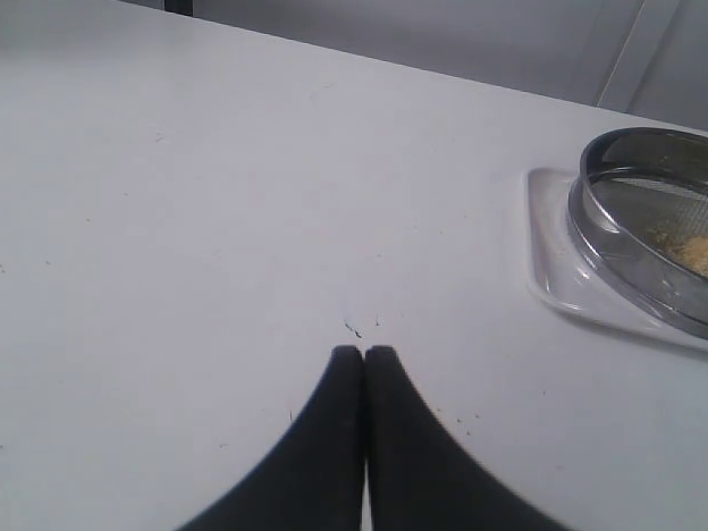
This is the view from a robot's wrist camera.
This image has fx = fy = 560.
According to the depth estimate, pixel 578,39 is 95.7 centimeters from the camera.
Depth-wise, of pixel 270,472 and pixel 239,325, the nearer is pixel 270,472.
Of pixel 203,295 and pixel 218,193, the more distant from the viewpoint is pixel 218,193.
